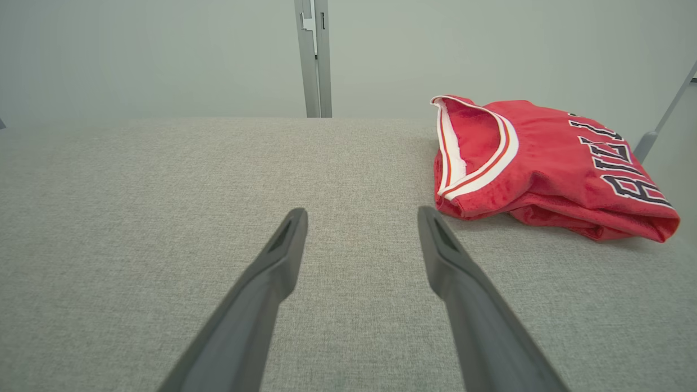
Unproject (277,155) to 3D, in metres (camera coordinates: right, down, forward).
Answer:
(-0.088, -0.050, 0.345)

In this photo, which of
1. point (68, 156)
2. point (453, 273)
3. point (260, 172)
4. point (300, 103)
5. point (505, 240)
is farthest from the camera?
point (300, 103)

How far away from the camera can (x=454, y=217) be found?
260 millimetres

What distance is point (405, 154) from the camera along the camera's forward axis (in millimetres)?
353

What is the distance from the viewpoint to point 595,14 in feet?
2.016

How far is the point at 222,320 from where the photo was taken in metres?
0.064

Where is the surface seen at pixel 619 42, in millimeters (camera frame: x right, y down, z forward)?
(665, -378, 642)

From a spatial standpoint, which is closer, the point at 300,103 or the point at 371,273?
the point at 371,273

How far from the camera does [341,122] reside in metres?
0.449

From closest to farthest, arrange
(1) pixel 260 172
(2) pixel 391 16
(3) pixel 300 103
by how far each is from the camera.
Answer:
(1) pixel 260 172 → (2) pixel 391 16 → (3) pixel 300 103

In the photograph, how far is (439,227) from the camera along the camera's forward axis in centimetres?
9.3

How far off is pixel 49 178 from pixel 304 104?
0.566m

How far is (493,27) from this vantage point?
65.0 cm

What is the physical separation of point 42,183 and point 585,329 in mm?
540

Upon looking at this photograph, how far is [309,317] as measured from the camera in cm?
19.0

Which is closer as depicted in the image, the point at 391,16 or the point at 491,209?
the point at 491,209

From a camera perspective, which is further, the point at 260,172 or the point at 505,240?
the point at 260,172

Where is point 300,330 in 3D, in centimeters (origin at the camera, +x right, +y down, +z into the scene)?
(-3.2, 8.9, 18.4)

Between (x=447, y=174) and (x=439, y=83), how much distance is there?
567 mm

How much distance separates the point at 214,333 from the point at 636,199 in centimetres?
31.3

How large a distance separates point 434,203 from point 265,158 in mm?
204

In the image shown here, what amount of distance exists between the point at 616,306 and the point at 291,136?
0.381m

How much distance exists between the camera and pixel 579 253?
23.2 cm
